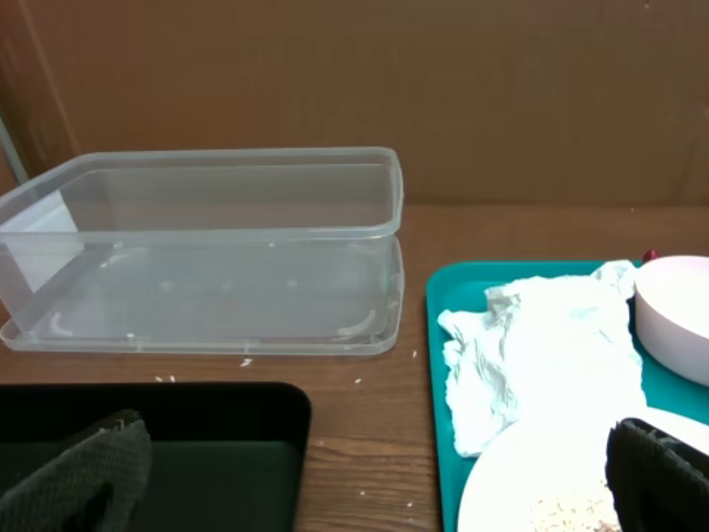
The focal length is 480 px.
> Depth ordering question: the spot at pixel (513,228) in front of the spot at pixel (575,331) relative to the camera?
No
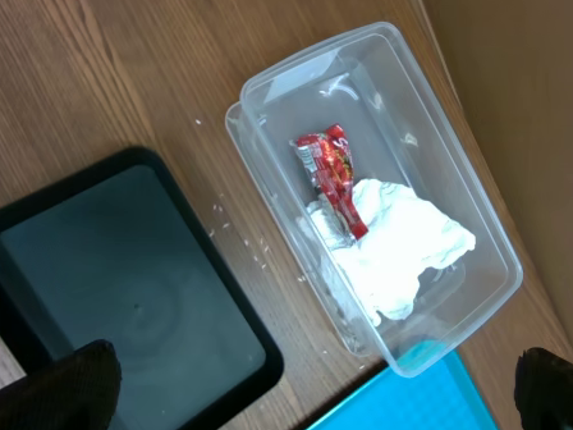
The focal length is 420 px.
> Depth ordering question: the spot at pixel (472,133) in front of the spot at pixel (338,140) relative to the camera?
No
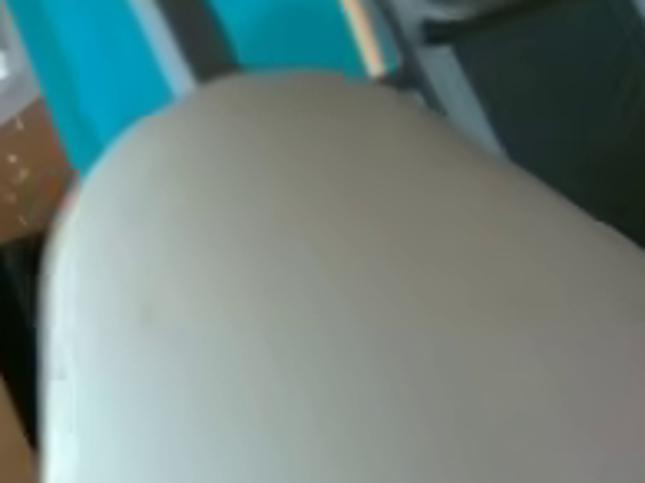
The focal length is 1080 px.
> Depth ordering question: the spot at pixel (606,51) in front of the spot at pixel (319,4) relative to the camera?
Yes
